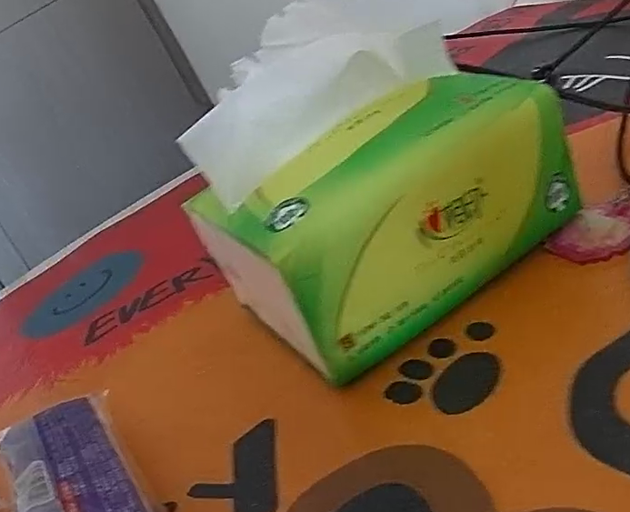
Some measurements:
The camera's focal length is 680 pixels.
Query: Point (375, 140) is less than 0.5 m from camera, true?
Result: Yes.
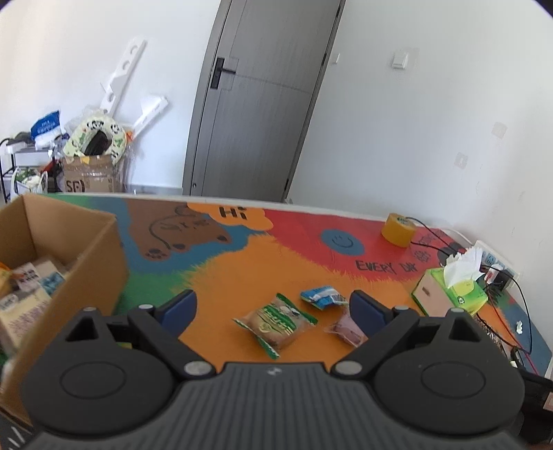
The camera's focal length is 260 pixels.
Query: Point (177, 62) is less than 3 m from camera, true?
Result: Yes.
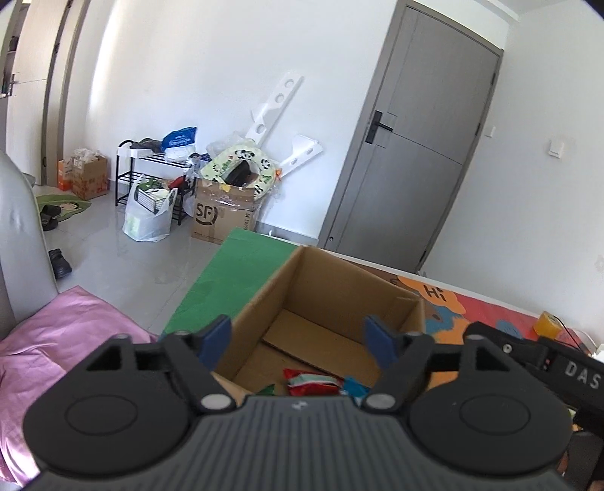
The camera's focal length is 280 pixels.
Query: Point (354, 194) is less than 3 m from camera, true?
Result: Yes.
